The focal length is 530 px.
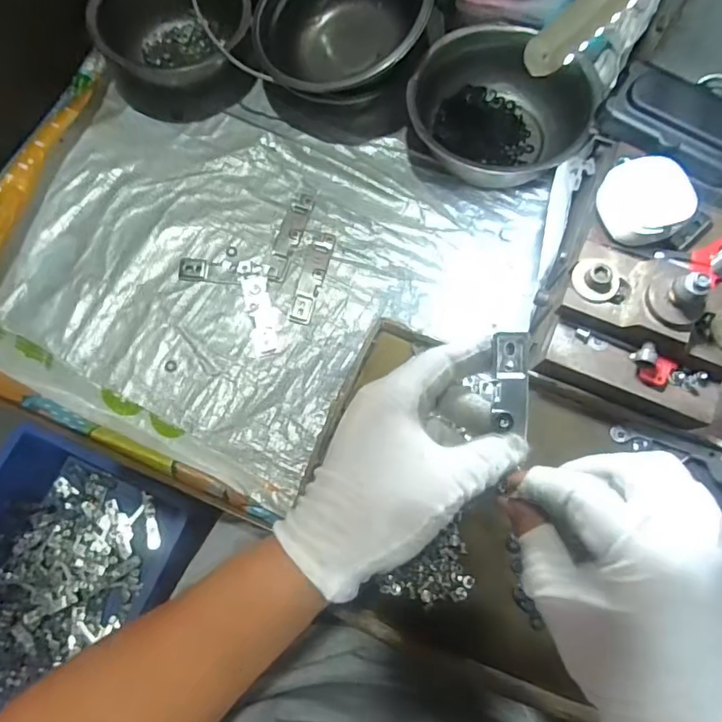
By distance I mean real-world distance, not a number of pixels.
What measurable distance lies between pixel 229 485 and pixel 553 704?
0.252 metres

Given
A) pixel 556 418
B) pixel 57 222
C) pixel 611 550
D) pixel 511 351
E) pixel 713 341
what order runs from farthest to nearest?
pixel 57 222, pixel 556 418, pixel 713 341, pixel 511 351, pixel 611 550

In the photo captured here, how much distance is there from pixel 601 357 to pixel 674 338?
0.140 feet

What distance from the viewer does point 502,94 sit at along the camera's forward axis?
52.4 centimetres

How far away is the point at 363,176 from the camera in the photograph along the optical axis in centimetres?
49.8

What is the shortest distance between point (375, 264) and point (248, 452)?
7.84 inches

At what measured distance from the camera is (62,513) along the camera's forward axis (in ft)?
3.373

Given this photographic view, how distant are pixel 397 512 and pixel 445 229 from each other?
0.318 meters

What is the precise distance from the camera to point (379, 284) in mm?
473

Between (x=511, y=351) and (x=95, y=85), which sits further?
(x=95, y=85)

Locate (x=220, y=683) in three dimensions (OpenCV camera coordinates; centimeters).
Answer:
(-7.2, 16.4, 26.9)

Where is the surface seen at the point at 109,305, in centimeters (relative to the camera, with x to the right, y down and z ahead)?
(-22.0, -4.9, 46.3)

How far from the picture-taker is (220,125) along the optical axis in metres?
0.520

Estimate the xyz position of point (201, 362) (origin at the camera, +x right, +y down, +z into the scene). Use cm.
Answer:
(-13.7, 0.2, 45.3)

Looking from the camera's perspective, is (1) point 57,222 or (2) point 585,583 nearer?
(2) point 585,583

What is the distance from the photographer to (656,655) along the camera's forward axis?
8.41 inches

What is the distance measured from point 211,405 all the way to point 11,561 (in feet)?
2.728

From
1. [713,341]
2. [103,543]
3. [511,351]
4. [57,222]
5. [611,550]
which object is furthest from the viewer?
[103,543]

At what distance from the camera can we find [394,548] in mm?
238

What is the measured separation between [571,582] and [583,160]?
34.2 centimetres

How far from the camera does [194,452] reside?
412 mm

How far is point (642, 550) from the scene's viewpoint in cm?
21.3

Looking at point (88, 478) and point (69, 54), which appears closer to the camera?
point (69, 54)
